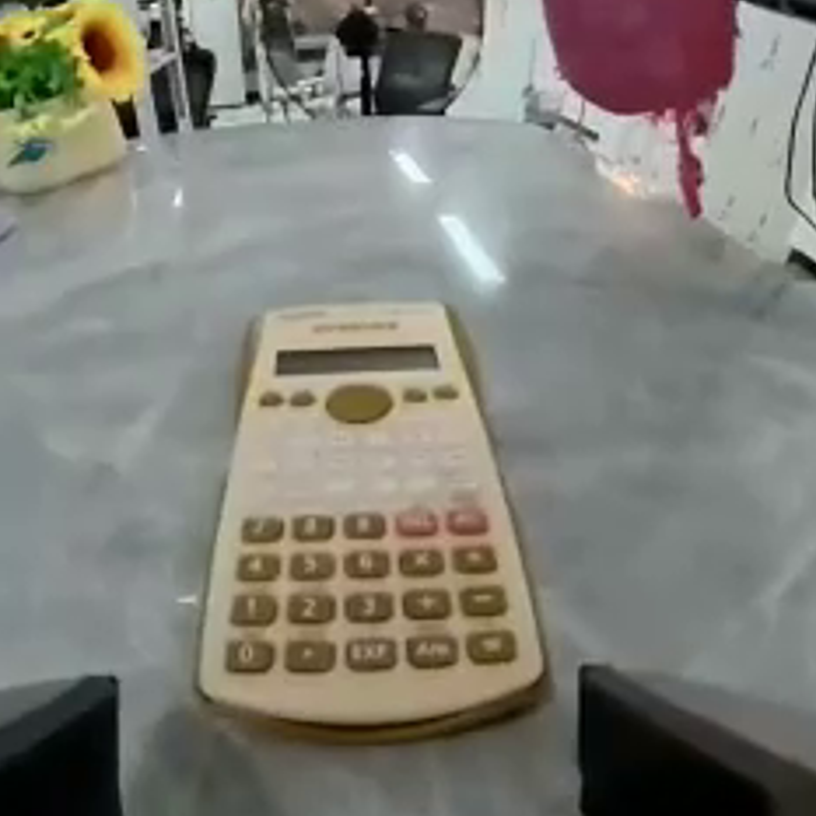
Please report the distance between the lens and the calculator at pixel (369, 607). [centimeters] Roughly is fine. 11 centimeters
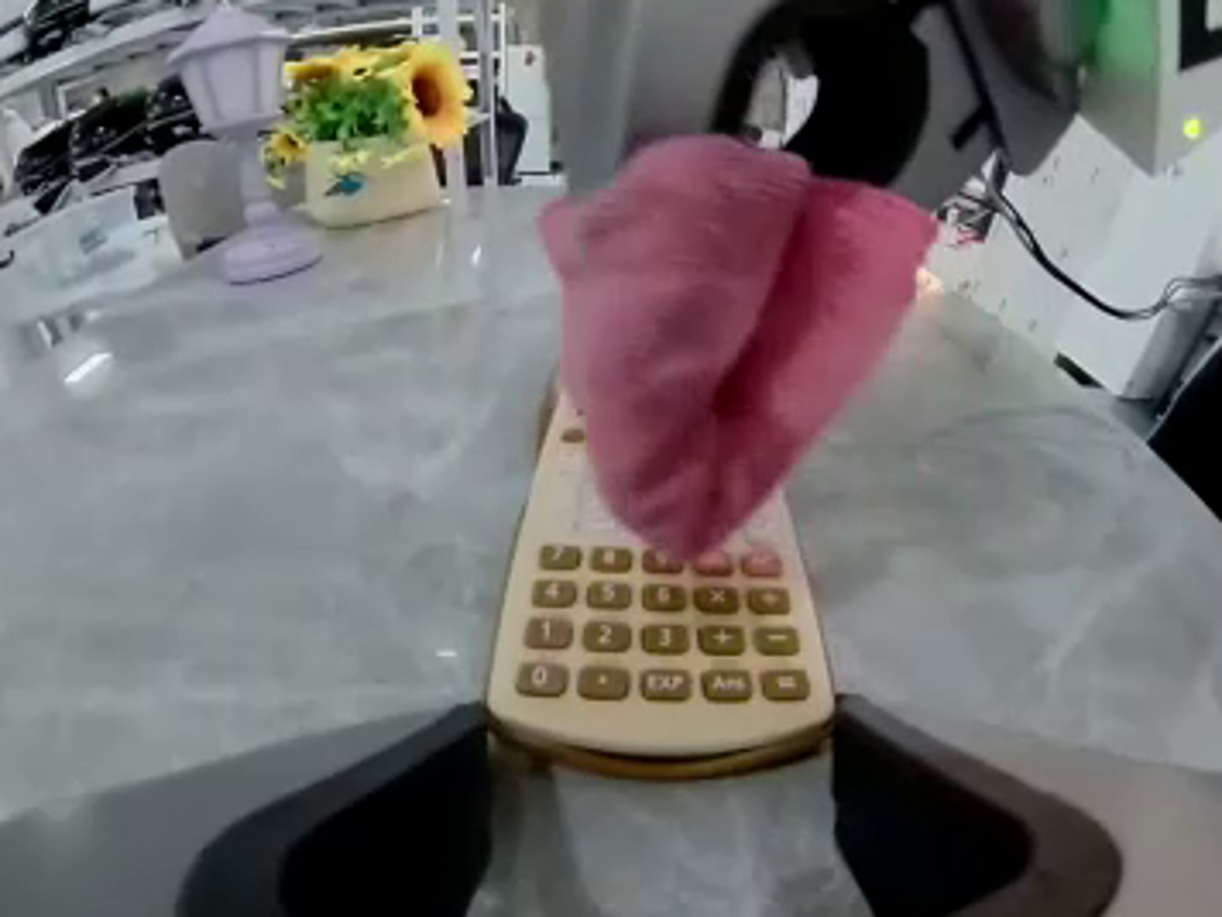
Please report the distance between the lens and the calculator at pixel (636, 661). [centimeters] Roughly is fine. 10 centimeters
